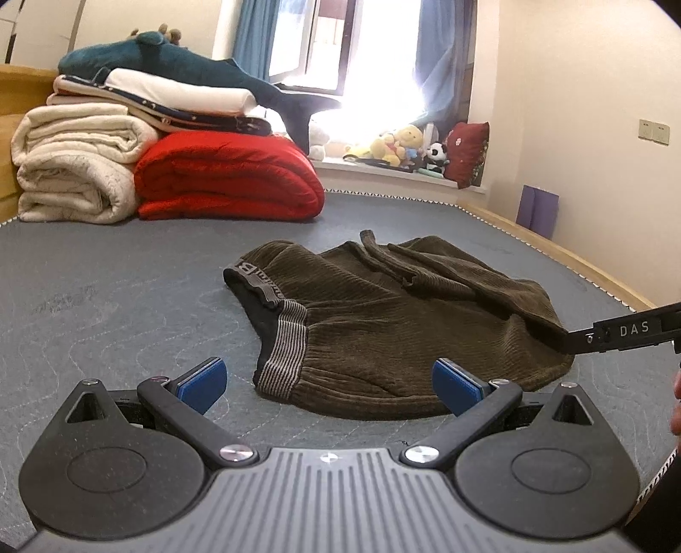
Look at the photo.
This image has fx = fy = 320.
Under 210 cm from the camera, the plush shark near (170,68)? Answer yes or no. Yes.
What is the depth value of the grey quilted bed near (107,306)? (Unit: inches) 16.8 in.
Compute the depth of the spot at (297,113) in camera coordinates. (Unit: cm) 103.7 cm.
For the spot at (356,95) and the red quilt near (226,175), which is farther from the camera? The spot at (356,95).
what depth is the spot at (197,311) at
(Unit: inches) 18.3 in.
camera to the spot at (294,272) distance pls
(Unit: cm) 54.2 cm.
